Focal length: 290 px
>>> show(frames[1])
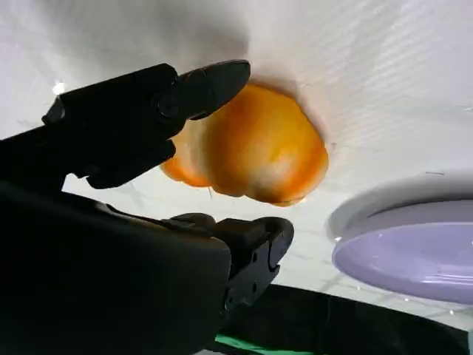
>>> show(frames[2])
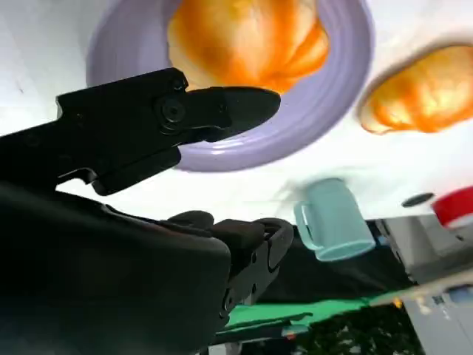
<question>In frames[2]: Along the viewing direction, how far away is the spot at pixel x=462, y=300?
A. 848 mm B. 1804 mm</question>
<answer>B</answer>
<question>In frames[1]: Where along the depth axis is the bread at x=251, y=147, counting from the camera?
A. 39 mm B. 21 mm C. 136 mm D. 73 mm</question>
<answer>C</answer>
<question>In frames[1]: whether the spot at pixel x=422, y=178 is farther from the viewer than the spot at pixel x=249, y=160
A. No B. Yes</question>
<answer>B</answer>
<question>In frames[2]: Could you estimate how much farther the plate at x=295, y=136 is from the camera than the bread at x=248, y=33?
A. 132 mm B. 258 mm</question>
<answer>A</answer>
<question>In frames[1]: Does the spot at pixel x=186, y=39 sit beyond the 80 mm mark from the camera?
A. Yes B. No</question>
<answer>A</answer>
